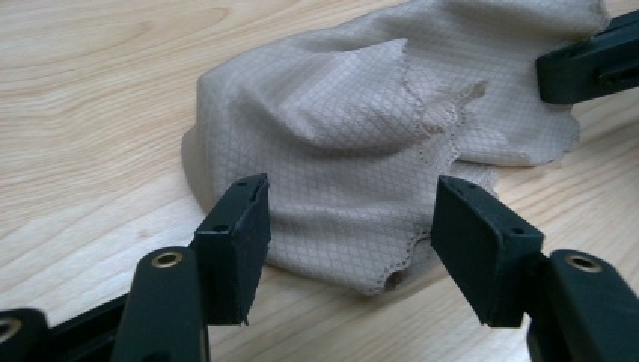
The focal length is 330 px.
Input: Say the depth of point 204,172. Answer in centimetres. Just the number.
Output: 11.1
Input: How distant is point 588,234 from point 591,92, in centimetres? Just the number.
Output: 5.9
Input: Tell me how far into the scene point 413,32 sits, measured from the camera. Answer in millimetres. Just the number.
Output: 116
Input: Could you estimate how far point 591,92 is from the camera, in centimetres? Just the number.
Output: 13.5
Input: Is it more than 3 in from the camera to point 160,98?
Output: Yes.
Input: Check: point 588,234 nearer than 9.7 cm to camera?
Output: No.
